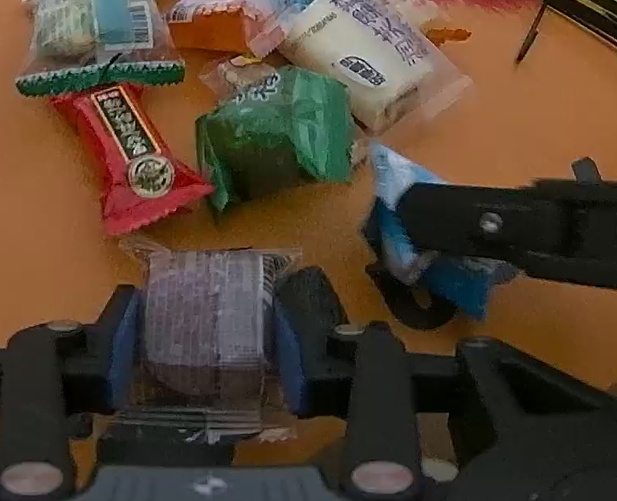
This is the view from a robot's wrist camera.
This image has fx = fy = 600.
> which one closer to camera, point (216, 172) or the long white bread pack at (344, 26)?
point (216, 172)
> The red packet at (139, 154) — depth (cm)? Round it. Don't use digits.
eighteen centimetres
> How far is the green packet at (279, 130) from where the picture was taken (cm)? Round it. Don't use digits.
seventeen centimetres
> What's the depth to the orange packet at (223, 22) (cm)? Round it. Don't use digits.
twenty-one centimetres
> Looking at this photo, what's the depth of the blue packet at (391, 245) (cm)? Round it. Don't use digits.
seventeen centimetres
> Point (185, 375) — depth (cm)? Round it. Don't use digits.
thirteen centimetres
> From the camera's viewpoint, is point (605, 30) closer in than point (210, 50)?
no
